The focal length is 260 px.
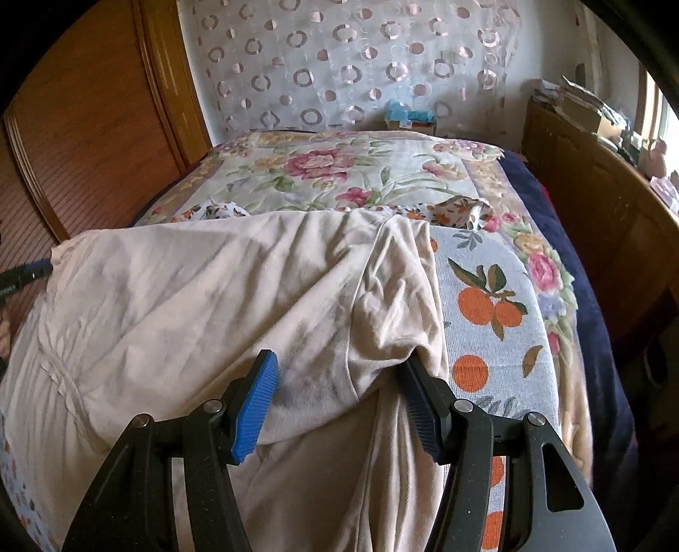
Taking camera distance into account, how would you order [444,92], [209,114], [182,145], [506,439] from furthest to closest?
[209,114] > [444,92] > [182,145] > [506,439]

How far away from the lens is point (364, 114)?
1.553 meters

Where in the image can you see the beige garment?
(204, 297)

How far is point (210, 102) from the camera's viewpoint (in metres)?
1.525

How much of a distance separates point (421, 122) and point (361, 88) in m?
0.475

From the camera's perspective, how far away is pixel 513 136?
1.353m

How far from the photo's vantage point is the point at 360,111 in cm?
154.1

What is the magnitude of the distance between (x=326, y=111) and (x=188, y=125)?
3.528ft

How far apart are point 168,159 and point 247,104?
1.000 m

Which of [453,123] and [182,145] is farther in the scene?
[453,123]

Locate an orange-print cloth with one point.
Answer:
(484, 314)

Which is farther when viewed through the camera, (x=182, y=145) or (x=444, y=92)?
(x=444, y=92)

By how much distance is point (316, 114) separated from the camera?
159.7 cm

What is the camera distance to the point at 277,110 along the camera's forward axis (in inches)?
62.38

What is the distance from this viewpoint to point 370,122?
159.2 cm

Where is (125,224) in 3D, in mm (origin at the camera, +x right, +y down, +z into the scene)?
(-872, -264, 784)

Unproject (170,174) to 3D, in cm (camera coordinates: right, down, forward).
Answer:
(-81.2, -54.9, 98.3)

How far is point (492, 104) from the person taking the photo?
4.013 ft

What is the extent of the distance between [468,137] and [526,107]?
1.843ft
